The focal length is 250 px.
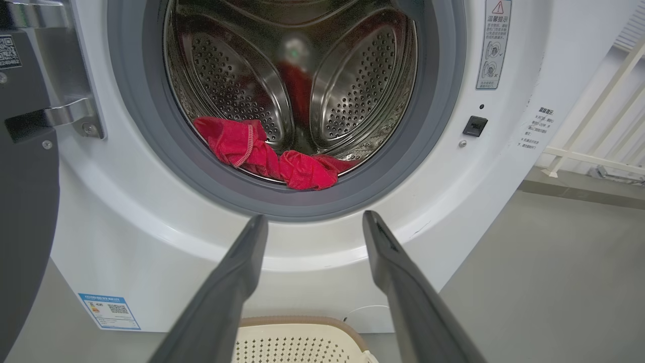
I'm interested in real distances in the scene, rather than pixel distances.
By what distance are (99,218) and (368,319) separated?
17.29 inches

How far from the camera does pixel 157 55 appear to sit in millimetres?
228

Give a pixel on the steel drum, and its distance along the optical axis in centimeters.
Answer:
(353, 76), 52.3 centimeters

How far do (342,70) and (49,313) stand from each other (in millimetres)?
705

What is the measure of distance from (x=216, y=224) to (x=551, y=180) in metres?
1.636

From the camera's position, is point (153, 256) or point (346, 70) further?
point (346, 70)

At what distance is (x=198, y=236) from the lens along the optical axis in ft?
1.028

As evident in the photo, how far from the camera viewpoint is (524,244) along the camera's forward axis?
0.851 m

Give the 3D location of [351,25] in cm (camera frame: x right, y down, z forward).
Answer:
(5.6, -28.0, 45.0)

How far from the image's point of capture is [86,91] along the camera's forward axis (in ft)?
0.681

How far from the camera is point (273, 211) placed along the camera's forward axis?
1.016ft

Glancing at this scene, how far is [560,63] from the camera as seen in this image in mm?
222

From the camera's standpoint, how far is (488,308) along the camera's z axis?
0.605 m

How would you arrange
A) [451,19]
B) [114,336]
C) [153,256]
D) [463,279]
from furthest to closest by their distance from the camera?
1. [463,279]
2. [114,336]
3. [153,256]
4. [451,19]

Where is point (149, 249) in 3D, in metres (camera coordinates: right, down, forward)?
(-0.209, 0.089, 0.298)

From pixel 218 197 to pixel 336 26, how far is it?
371mm

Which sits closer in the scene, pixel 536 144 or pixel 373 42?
pixel 536 144

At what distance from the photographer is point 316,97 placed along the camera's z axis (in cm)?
53.4
